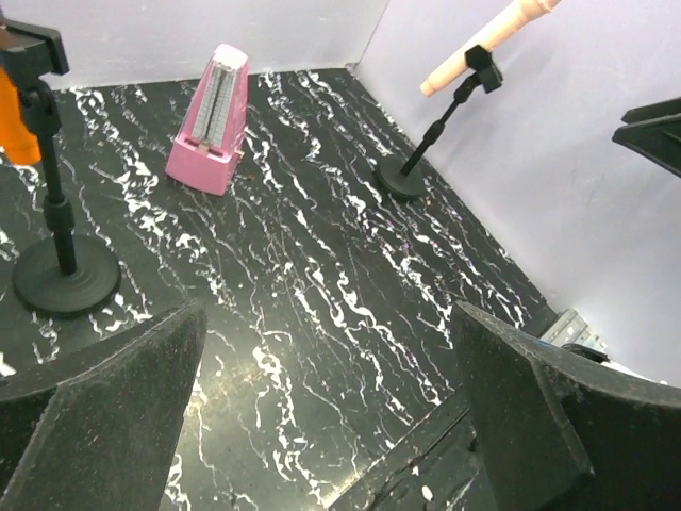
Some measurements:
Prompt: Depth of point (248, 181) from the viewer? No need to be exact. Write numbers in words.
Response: twenty-seven inches

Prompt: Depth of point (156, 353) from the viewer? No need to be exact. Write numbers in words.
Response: four inches

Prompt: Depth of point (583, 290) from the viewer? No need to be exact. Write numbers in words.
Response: thirty-two inches

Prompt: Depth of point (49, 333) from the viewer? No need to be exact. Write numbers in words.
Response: eighteen inches

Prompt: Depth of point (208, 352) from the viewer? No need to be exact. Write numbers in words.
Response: twenty inches

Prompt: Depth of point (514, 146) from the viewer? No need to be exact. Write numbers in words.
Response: thirty-two inches

